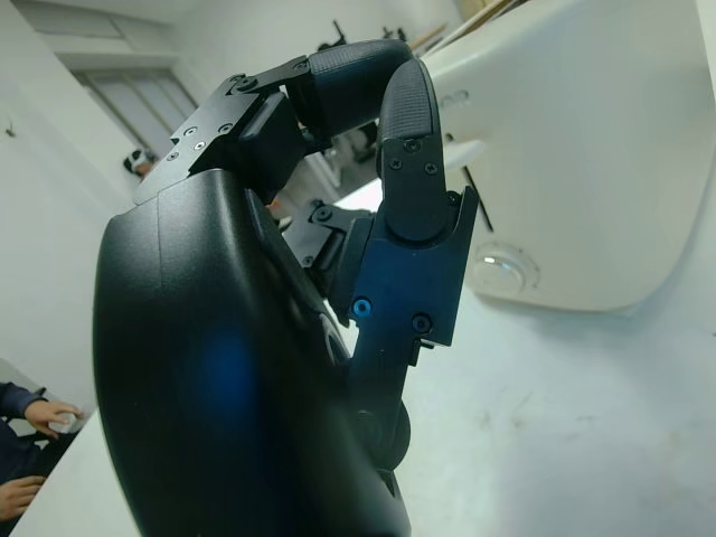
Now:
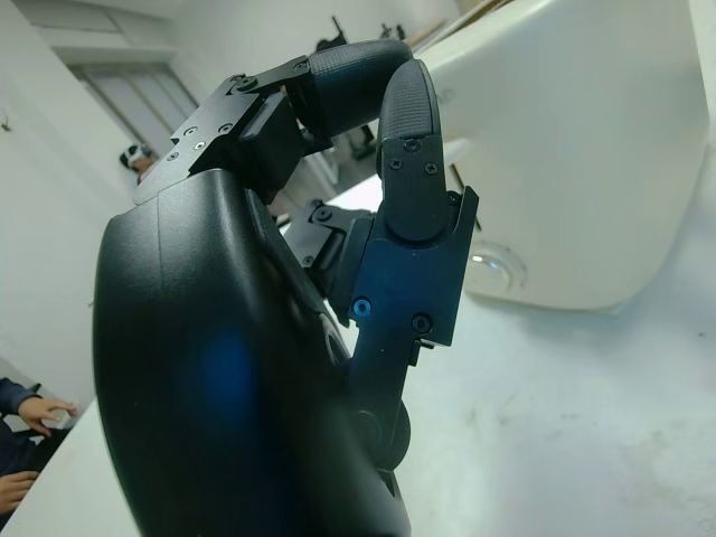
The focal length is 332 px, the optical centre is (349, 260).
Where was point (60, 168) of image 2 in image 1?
[64, 173]
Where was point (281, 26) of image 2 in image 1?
[282, 31]
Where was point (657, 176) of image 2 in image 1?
[669, 176]
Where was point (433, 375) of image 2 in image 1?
[445, 377]
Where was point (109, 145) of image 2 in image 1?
[112, 150]
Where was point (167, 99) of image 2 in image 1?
[169, 103]
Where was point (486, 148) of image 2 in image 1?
[499, 149]
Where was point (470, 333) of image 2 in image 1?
[482, 335]
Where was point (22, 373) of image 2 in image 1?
[27, 376]
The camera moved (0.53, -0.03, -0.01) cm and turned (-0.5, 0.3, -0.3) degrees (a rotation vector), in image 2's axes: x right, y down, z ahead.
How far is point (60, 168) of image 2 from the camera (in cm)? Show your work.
Same point in image 1: (64, 173)
Lens distortion: small
Corrected for the turn = (64, 173) rotated by (0.5, -0.3, 0.3) degrees = (61, 168)
Shift in x = 61 − 60 = 1 px, too small to triangulate
Depth by eye ≈ 145.5 cm
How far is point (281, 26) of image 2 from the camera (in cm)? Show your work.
Same point in image 1: (282, 31)
Lens distortion: small
Corrected for the turn = (282, 31) rotated by (0.5, -0.3, 0.3) degrees = (281, 26)
Shift in x = 281 − 281 = 0 px, too small to triangulate
Depth by eye ≈ 241.5 cm
